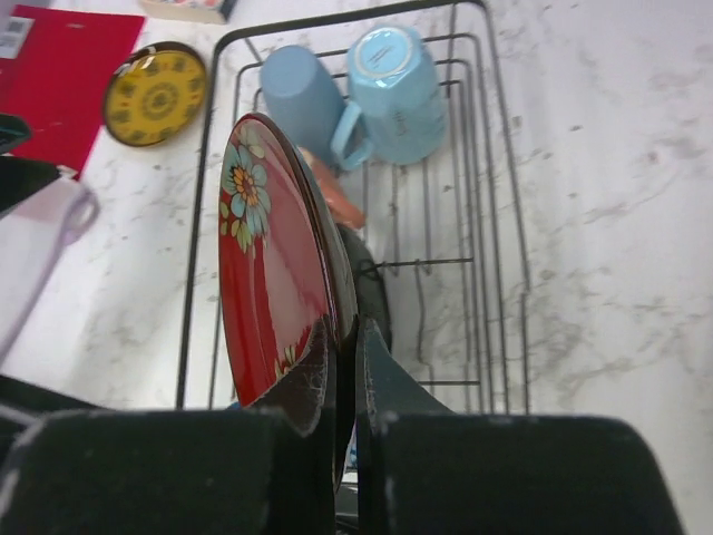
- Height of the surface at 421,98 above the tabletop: 4 inches
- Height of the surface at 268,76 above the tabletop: 5 inches
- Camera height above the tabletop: 16 inches
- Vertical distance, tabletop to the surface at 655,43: 0 inches
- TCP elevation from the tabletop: 11 inches
